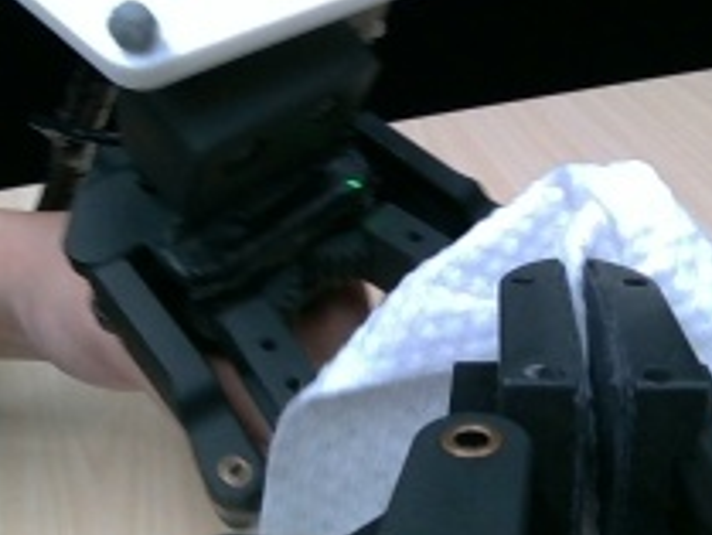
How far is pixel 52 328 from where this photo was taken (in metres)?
0.210

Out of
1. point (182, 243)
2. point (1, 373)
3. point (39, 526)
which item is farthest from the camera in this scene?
point (1, 373)

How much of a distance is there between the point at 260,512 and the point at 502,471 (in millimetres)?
69

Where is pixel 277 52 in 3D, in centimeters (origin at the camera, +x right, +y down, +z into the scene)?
(-1.3, -3.8, 13.7)

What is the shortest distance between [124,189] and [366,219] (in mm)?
50

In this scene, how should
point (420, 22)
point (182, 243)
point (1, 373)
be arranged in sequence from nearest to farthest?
point (182, 243) < point (1, 373) < point (420, 22)

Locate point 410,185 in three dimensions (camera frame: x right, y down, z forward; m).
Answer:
(0.014, -0.019, 0.178)

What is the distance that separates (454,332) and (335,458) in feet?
0.079

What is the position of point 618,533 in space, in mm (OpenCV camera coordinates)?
(26, 27, 71)

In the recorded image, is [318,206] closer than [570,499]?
No

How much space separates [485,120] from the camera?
1.593 feet

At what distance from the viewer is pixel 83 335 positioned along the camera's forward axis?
0.201m

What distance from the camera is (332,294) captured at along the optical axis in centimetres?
18.5

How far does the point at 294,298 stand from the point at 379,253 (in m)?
0.022

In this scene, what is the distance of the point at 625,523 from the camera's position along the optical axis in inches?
2.79

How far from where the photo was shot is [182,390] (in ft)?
0.466

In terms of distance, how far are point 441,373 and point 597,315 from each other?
23mm

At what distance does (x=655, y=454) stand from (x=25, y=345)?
0.218 meters

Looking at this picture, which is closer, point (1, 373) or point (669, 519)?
point (669, 519)

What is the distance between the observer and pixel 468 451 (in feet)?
0.218

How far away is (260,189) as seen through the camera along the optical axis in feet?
0.525

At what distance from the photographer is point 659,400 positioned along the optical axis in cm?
6.8

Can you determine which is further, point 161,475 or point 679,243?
point 161,475
